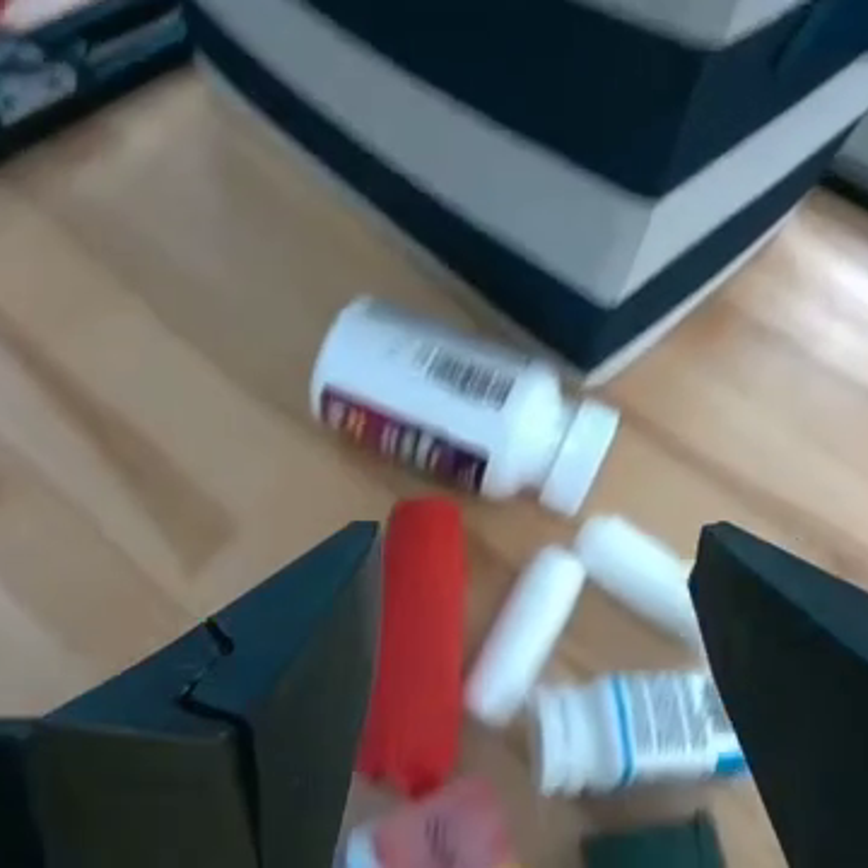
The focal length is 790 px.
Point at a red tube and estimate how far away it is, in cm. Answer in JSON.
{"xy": [420, 632], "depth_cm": 32.0}
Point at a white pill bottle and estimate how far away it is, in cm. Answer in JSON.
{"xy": [452, 430], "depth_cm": 33.9}
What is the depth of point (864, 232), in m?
0.50
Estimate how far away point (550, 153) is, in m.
0.30
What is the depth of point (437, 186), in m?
0.37
